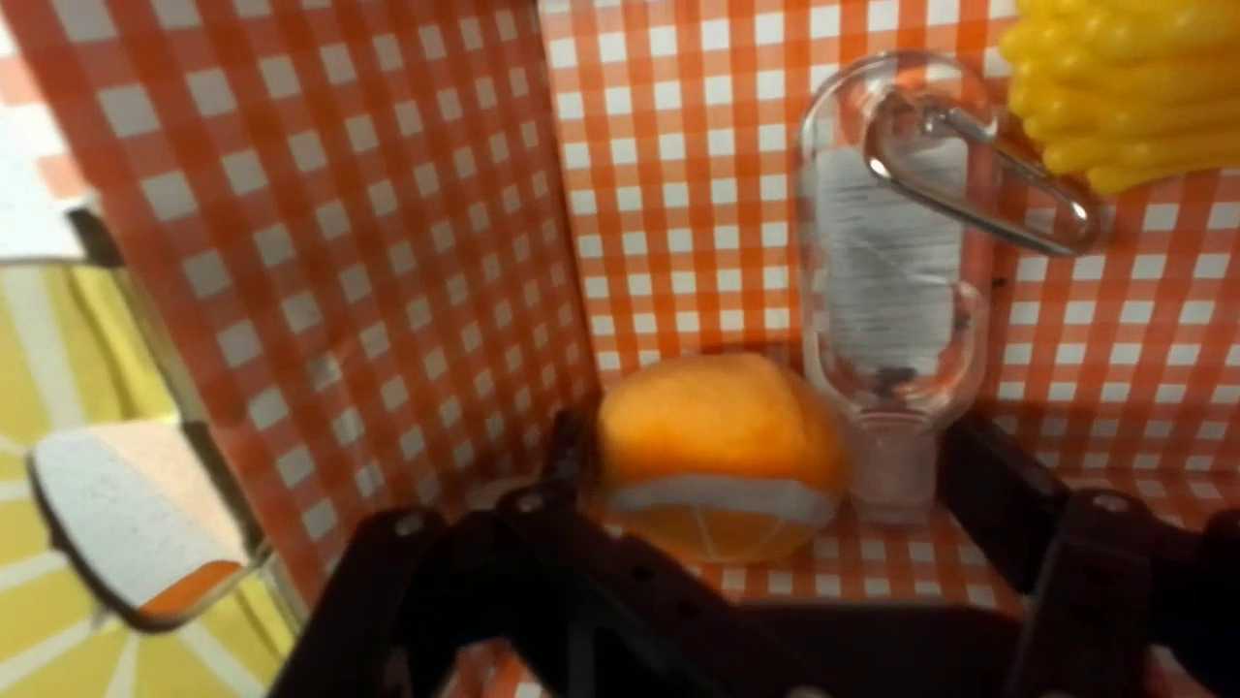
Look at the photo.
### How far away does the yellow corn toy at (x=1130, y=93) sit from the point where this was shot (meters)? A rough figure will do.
0.11 meters

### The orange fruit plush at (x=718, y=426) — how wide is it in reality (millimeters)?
55 millimeters

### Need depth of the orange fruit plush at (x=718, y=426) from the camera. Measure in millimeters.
150 millimeters

